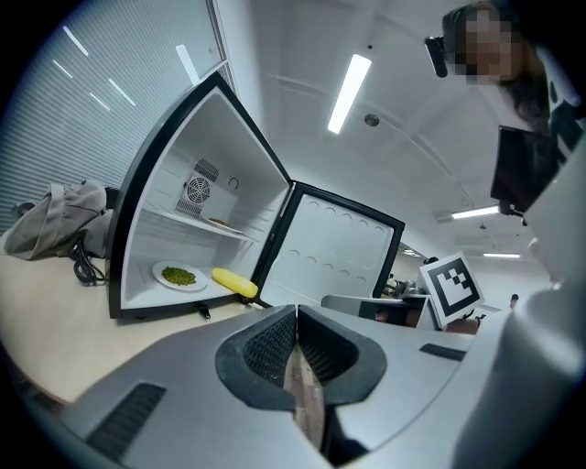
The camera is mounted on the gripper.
depth of the corn at [235, 282]
Answer in metres. Return JSON. Answer: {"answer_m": 0.40}
Please report the distance between the lens and the spot at pixel [384, 155]. Answer in metres. Return JSON. Answer: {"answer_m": 2.12}
Between the spot at pixel [413, 289] and the spot at pixel [313, 172], which is nearer the lens? Return JSON. Answer: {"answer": "spot at pixel [413, 289]"}
